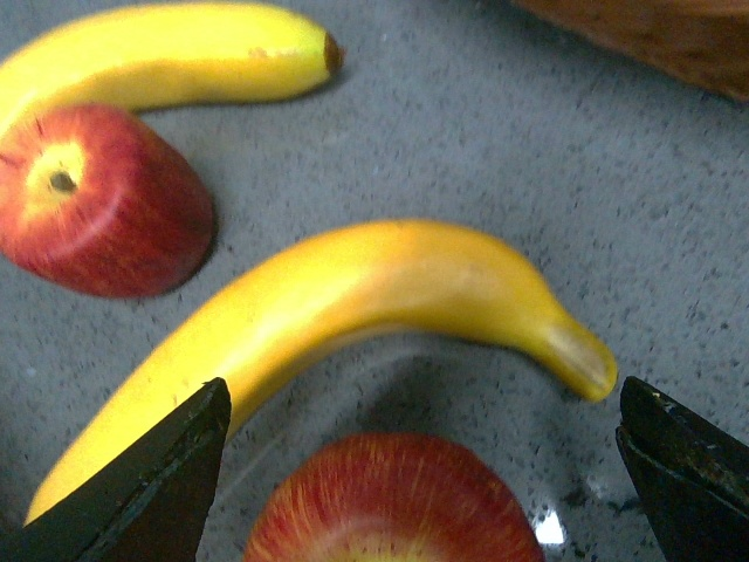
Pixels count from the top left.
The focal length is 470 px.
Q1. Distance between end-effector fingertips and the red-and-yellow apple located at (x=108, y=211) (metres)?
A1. Around 0.114 m, I'd say.

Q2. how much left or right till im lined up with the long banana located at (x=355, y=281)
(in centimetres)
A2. I'd say 1.5 cm left.

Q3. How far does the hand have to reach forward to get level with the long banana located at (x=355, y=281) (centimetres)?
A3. It's 4.9 cm.

